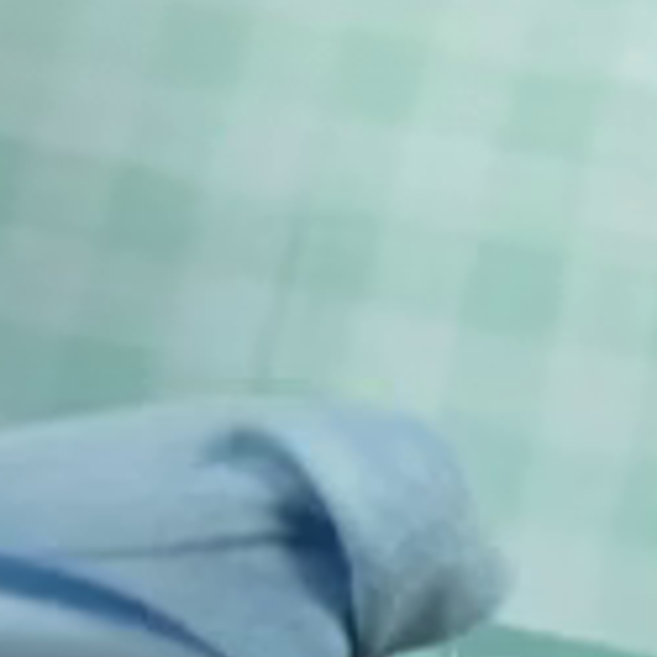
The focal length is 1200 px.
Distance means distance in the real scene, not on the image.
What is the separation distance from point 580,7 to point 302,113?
0.14 meters

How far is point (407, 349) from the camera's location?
1.699 ft

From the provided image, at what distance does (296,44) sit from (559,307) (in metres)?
0.17

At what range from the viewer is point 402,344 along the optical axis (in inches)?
20.42

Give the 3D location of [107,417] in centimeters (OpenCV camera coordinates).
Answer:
(-9.4, 3.8, 51.0)

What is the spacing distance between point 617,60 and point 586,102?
0.03 meters

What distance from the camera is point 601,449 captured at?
0.50 m

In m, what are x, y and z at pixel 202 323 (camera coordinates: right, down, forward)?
(-0.055, -0.002, 0.523)

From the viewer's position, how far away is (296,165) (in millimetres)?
542

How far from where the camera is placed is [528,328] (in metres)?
0.52

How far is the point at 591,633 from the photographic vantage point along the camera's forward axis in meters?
0.49

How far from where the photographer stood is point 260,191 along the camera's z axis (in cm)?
53.9

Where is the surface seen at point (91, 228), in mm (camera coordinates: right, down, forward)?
(-104, -44, 536)

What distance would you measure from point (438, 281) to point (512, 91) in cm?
9.4

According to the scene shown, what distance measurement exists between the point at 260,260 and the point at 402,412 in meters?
0.09

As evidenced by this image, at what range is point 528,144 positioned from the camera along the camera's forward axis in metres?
0.54

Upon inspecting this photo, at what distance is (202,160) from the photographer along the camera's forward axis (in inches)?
21.40

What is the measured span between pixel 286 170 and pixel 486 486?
0.17m
